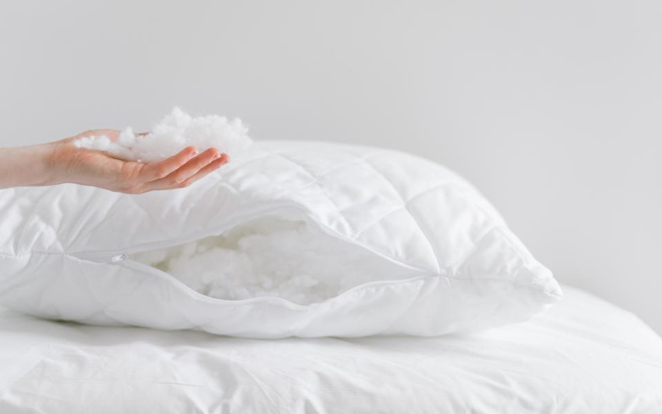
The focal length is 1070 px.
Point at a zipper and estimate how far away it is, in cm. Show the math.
Position in the image: (229, 225)
Edge pixels: (66, 253), (436, 270)
Apparent span = sqrt((436 - 66)^2 + (270 - 253)^2) = 370 px
Physical span: about 37.0 cm
Distance = focal length * physical span / apparent span = 1070 * 37.0 / 370 = 107.0 cm
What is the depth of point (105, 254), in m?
1.08
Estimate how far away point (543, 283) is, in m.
1.07
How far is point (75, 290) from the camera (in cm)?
109.5
